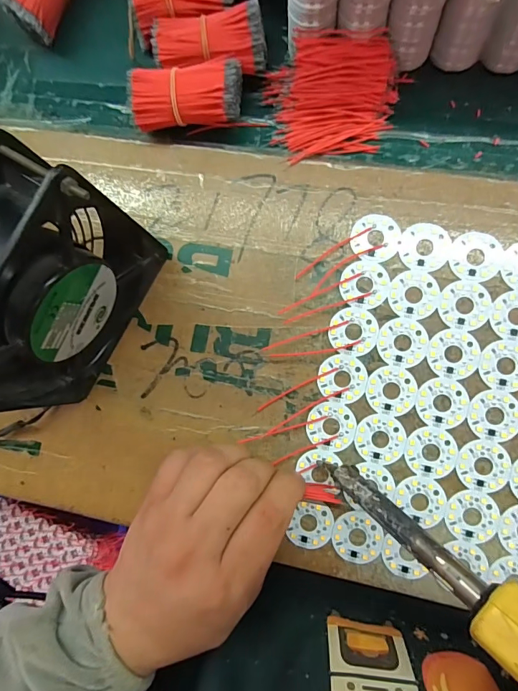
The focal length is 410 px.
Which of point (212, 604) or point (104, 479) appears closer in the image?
point (212, 604)

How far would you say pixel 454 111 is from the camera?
0.860 ft

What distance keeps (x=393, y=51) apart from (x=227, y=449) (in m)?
0.27

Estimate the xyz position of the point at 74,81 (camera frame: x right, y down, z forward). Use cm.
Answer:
(-13.6, -19.5, 30.4)

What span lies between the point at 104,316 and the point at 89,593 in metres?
0.16

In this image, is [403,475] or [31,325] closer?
[31,325]

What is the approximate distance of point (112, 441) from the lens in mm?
277

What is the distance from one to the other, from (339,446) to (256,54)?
0.835 feet

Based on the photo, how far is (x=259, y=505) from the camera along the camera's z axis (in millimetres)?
210

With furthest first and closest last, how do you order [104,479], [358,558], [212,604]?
[104,479], [358,558], [212,604]

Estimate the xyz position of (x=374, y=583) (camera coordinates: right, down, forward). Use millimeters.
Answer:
(71, 145, 250)

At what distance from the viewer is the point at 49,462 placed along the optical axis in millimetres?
281

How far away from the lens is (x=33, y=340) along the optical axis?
0.20 m

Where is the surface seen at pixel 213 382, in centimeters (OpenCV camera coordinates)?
(-3.0, 2.4, 27.1)

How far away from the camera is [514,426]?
243mm

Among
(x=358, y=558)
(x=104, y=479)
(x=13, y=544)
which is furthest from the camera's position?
(x=13, y=544)

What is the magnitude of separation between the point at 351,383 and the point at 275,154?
0.526 ft

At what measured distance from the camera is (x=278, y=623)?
0.793ft

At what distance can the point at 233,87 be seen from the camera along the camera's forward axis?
255 millimetres

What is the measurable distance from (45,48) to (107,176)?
0.12 metres

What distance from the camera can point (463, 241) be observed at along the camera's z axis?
0.25 meters

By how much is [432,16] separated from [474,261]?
0.472 feet

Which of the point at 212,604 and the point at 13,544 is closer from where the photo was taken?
the point at 212,604
